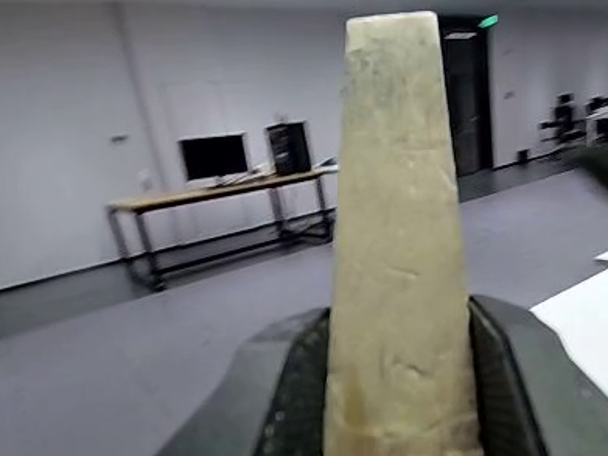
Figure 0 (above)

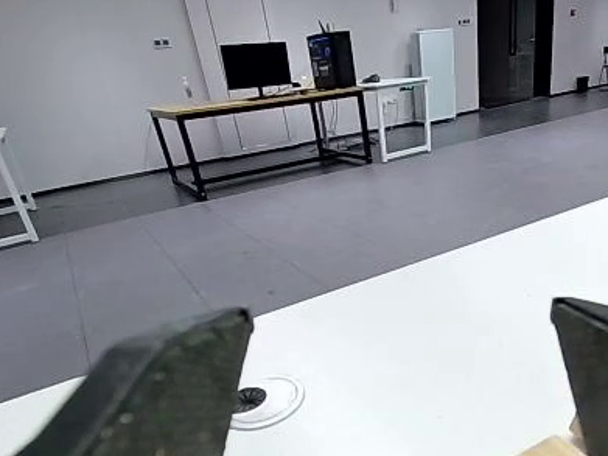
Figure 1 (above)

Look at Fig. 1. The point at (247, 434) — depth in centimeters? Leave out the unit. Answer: 31.8
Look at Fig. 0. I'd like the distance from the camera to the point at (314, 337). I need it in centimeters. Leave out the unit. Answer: 7.8
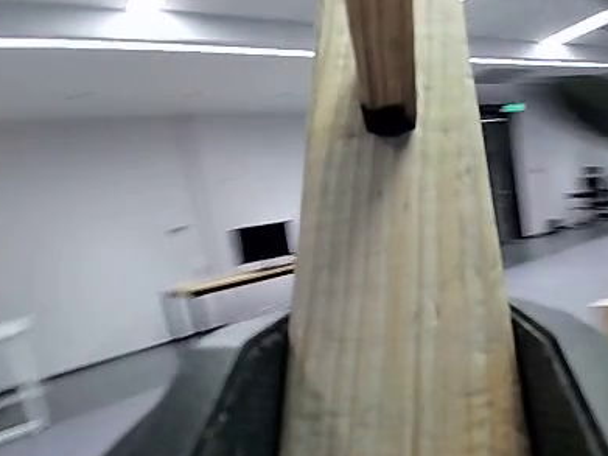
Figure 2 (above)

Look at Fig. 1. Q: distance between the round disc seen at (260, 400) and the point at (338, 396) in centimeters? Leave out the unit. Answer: 5.9
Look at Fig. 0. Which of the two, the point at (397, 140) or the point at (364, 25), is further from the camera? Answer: point at (364, 25)
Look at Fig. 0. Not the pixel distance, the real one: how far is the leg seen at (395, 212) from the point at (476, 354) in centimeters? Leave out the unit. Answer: 3.4
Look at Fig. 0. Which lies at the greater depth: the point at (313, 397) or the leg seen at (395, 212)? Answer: leg seen at (395, 212)
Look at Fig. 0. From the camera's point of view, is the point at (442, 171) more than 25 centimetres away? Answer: Nope.
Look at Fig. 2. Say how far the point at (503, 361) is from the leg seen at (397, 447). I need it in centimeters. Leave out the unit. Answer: 2.2
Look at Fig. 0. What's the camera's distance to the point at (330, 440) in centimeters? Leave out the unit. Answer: 7.4
